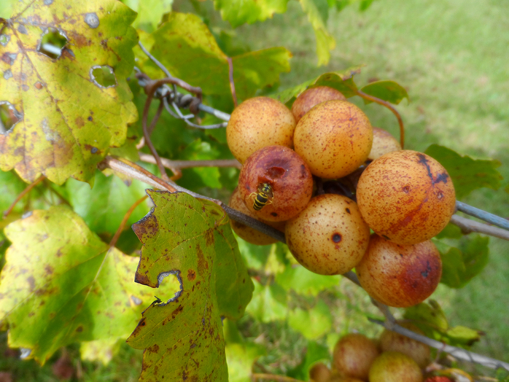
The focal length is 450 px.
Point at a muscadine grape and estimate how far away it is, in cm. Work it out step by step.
Position in the image: (406, 196)
Endpoints: (358, 182), (453, 212)
Apparent span = √((453 - 358)² + (212 - 182)²) = 100 px
True span ≈ 2.4 cm
Distance = focal length × true span / apparent span = 450 × 2.4 / 100 = 10.8 cm
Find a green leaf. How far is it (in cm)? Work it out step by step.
Position in the image: (209, 59)
Endpoints: (154, 38), (277, 79)
Apparent span = √((277 - 154)² + (79 - 38)²) = 130 px
True span ≈ 4.9 cm
Distance = focal length × true span / apparent span = 450 × 4.9 / 130 = 17.0 cm
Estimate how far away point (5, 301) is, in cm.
13.3
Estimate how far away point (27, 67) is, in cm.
12.5
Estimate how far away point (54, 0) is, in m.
0.124
